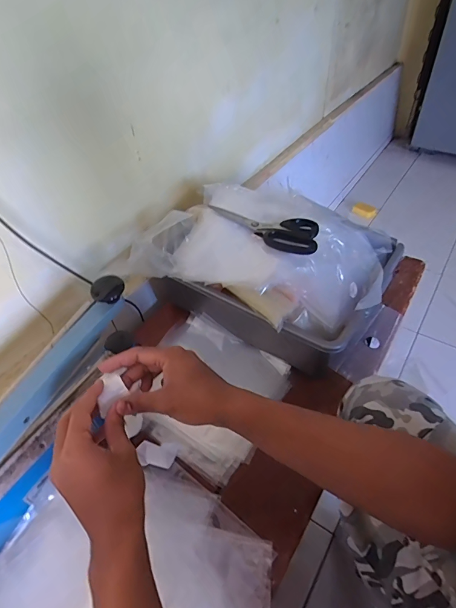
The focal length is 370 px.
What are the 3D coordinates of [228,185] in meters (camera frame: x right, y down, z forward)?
(0.002, -0.214, 0.675)

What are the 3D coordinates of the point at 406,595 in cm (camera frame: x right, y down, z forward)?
(19.4, 31.8, 40.6)

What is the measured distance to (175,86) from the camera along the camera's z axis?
0.72 metres

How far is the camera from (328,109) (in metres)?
1.32

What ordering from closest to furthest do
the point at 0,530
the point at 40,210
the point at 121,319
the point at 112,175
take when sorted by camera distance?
the point at 0,530
the point at 40,210
the point at 112,175
the point at 121,319

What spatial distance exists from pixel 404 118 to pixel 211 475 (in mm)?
1888

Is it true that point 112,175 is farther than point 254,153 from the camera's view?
No

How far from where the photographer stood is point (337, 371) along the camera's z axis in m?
0.64

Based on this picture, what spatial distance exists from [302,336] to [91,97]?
1.653ft

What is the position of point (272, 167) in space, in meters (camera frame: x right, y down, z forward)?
(0.124, -0.383, 1.045)

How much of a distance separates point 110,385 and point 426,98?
6.094 ft

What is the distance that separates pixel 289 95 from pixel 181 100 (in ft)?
1.51

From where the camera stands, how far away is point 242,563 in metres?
0.44

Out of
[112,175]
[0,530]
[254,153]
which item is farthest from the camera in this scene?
[254,153]

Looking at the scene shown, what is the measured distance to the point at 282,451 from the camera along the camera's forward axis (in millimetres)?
387

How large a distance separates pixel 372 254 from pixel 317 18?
0.79m

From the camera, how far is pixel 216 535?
462 mm

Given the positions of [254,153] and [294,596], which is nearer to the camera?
[294,596]

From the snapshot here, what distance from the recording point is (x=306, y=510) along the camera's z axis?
0.49 meters

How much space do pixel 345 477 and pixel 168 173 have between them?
651mm

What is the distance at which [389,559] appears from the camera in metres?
0.43

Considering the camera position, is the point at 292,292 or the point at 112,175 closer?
the point at 292,292

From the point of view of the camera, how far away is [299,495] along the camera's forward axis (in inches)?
19.69
